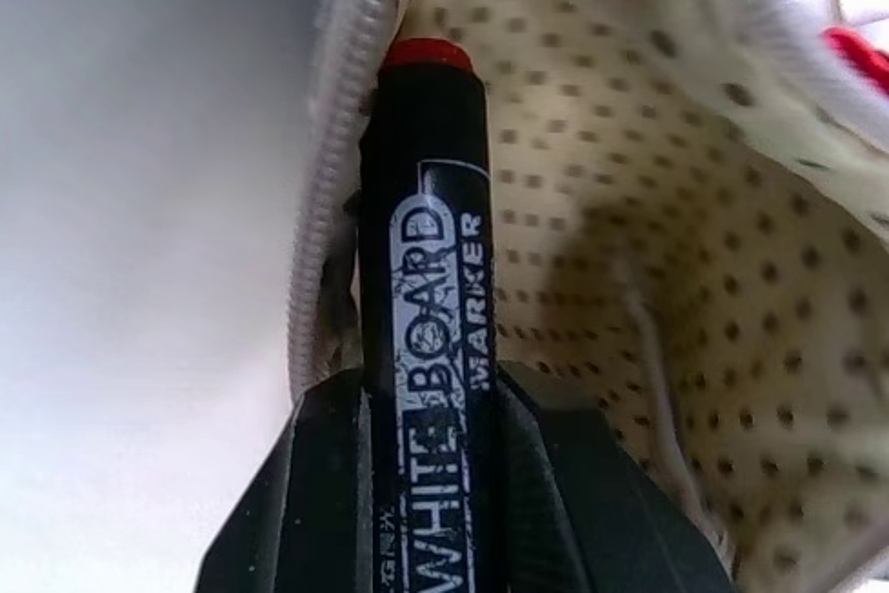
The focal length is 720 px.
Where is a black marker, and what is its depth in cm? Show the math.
Location: (424, 210)
Edges: (371, 404), (495, 400)
Apparent size = √((495 − 371)² + (404 − 400)²) = 124 px
Real size ≈ 1.5 cm
Distance from the camera = focal length × real size ÷ apparent size = 720 × 1.5 ÷ 124 = 8.7 cm
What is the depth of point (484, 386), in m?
0.090
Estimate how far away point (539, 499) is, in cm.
7.4
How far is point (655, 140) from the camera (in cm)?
14.1
